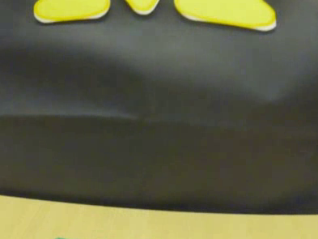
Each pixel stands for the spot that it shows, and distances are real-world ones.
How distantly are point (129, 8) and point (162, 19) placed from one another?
4.9 cm

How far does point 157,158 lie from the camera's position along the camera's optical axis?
0.416 metres

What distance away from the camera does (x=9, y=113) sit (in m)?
0.371

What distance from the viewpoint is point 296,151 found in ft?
1.369

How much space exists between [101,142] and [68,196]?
0.145 m

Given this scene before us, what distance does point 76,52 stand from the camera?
1.169 ft

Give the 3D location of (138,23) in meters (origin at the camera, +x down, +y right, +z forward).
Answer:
(-0.158, -0.018, 0.351)

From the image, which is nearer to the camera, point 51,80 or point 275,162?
point 51,80

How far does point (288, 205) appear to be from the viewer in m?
0.470

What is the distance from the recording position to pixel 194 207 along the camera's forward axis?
46.0cm

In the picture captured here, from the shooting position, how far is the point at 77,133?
0.393 m

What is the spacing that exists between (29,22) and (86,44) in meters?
0.098

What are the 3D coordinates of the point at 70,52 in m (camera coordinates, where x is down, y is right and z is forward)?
(-0.117, -0.120, 0.356)

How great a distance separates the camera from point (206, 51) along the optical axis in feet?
1.193

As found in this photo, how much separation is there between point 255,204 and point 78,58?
428 millimetres

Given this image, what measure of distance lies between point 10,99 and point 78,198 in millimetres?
240

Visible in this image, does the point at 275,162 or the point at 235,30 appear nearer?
the point at 235,30

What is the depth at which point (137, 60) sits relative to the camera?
1.197 ft

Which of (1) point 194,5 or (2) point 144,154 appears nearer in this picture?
(1) point 194,5

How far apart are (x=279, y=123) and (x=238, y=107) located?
82 millimetres

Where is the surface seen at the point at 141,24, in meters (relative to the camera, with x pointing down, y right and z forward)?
(-0.155, -0.015, 0.352)
